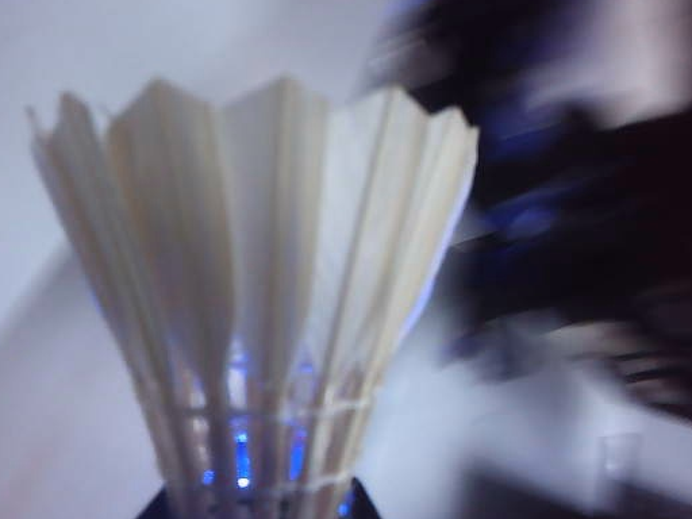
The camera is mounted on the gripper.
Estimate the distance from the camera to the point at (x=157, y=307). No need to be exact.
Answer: 87 mm
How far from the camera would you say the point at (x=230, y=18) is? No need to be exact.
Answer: 300 mm
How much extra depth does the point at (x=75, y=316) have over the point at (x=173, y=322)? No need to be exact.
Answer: 199 mm
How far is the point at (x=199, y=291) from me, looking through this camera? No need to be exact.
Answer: 87 mm
